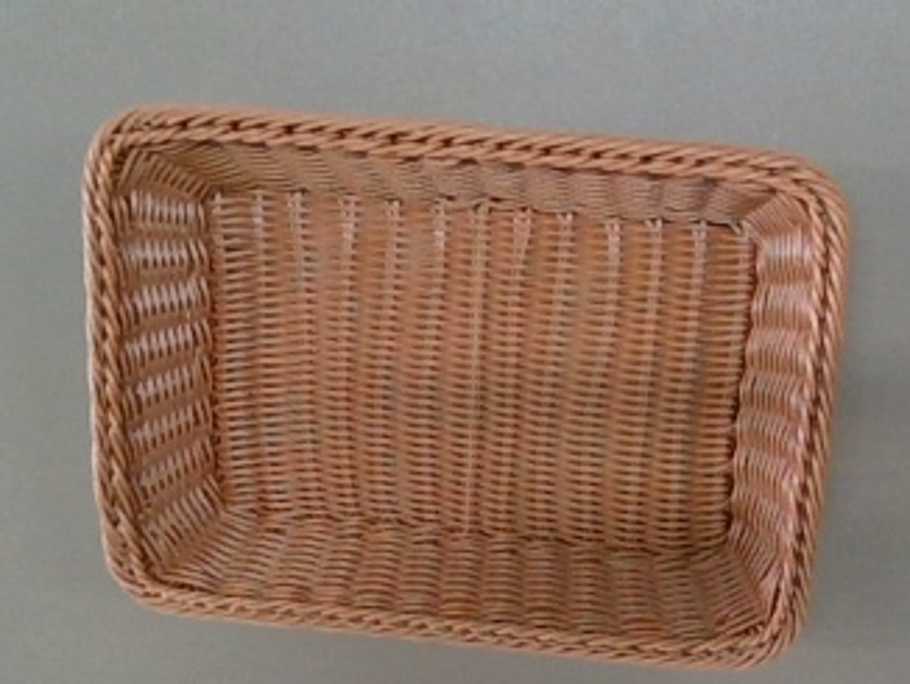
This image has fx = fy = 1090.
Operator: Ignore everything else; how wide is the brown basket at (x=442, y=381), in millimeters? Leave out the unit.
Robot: 329
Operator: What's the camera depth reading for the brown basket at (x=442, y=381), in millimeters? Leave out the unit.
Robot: 555
